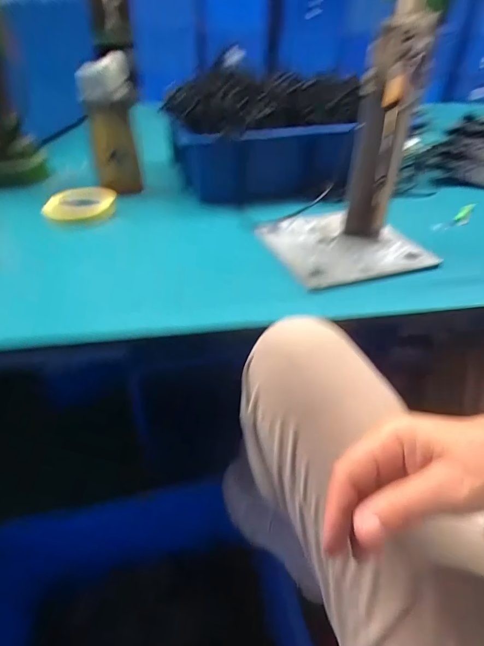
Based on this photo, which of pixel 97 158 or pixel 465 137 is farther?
pixel 465 137

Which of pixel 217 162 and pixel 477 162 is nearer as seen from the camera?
pixel 217 162

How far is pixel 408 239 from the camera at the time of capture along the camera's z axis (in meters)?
0.56

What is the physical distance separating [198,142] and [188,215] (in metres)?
0.12

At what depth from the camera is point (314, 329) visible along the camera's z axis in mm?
389

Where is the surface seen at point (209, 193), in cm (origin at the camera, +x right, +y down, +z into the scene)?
(-6.5, -26.0, 77.4)

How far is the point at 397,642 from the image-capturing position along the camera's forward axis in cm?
28.5

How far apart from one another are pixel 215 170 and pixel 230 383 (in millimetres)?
391

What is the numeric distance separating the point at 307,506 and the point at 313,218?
429 millimetres

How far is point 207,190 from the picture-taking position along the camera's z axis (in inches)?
30.26

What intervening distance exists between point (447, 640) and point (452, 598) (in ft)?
0.09

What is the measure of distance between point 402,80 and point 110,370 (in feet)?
1.97

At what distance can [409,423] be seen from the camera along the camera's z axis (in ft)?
0.83

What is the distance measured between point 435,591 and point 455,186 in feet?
2.32

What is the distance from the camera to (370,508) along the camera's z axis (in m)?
0.23

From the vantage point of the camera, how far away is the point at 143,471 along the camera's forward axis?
27.58 inches

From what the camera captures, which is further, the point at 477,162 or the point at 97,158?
the point at 477,162

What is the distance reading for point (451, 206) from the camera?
66.9 cm

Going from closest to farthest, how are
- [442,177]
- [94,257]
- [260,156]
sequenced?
[94,257], [260,156], [442,177]

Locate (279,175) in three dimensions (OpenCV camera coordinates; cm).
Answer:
(7.3, -28.7, 75.2)

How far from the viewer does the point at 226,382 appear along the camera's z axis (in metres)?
0.68

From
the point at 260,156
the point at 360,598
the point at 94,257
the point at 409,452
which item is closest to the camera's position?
the point at 409,452

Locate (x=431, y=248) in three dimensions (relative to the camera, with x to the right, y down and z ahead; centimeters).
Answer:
(26.8, -10.5, 54.6)
